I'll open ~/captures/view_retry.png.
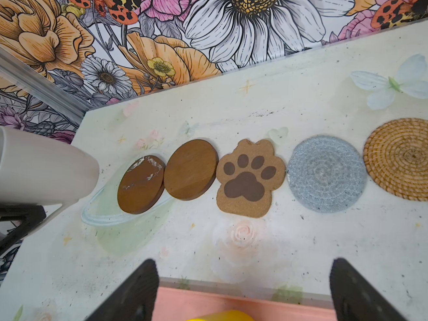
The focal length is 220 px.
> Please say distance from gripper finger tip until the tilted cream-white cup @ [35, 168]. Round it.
26 cm.
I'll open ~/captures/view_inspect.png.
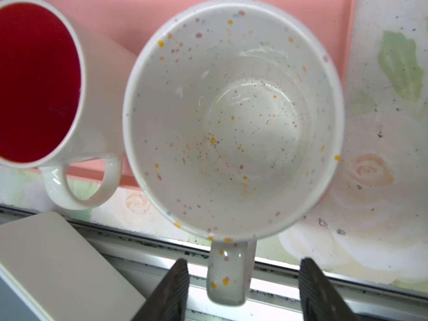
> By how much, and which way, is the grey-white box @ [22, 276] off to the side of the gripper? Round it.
Left by 15 cm.
